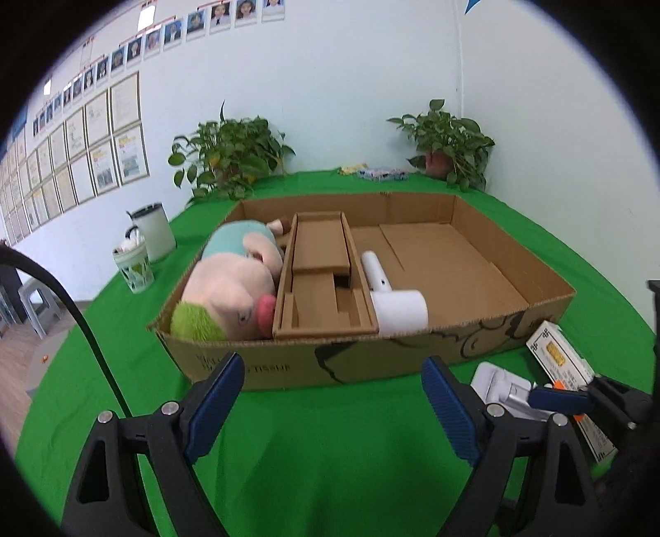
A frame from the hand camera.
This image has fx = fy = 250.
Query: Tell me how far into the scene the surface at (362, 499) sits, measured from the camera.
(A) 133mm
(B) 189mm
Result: A
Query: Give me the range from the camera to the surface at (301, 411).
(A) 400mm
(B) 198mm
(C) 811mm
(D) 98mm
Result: B
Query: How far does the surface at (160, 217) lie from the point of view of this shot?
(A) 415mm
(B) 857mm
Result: A
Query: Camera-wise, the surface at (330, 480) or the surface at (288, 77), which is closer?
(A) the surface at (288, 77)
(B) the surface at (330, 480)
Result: B
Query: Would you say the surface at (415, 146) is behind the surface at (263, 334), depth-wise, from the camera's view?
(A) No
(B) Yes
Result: B
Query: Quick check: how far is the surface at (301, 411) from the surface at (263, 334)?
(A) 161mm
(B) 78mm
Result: B
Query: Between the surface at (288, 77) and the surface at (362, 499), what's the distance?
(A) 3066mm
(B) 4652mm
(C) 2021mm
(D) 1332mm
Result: D
